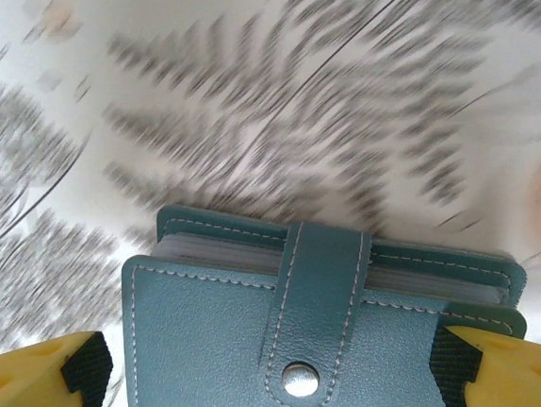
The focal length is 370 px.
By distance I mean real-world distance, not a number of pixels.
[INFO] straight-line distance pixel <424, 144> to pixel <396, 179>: 0.011 m
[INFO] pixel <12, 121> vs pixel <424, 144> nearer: pixel <424, 144>
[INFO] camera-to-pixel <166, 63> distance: 0.104 m
